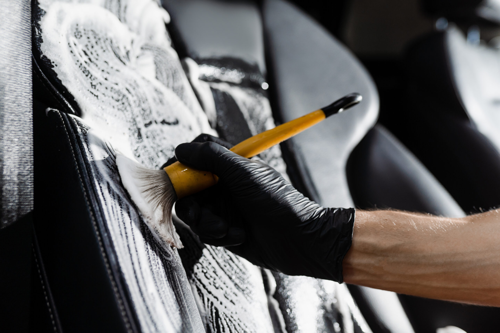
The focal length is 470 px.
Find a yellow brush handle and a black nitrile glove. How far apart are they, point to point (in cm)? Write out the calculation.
Yellow brush handle: pixel (254, 146), depth ≈ 43.3 cm
Black nitrile glove: pixel (262, 215), depth ≈ 42.4 cm
Difference in the image plane ≈ 6.2 cm
Depth difference = 43.3 - 42.4 = 0.9 cm
Distance = √(difference in the image plane² + depth difference²) = √(6.2² + 0.9²) = 6.3 cm
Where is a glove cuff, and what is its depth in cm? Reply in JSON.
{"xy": [334, 241], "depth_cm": 43.2}
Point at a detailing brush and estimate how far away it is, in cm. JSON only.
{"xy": [198, 180], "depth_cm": 40.7}
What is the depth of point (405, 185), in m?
0.60
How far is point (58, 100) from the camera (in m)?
0.41
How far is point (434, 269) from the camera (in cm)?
45.0
